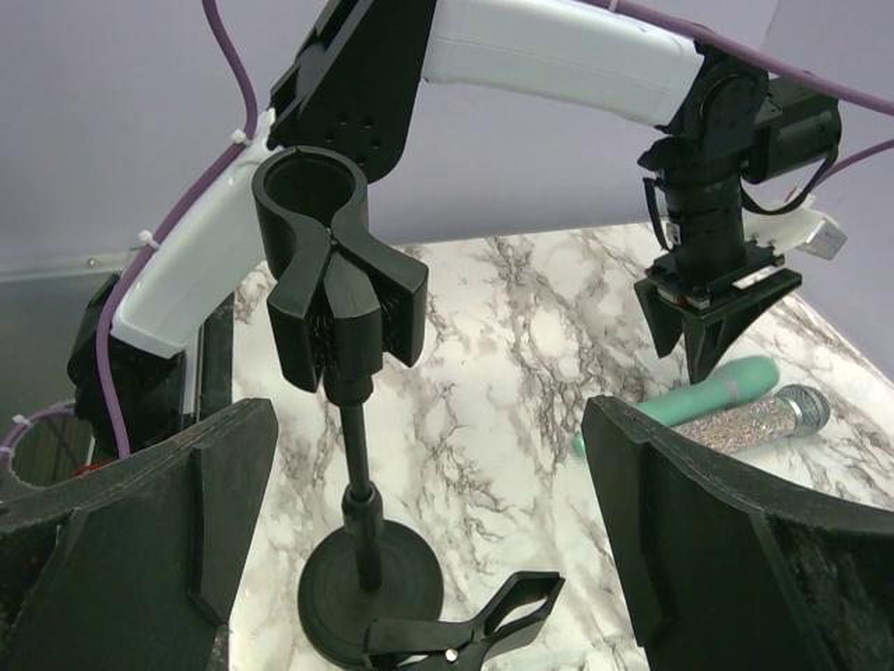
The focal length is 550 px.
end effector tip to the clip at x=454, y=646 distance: 99mm
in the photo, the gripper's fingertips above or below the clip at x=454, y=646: above
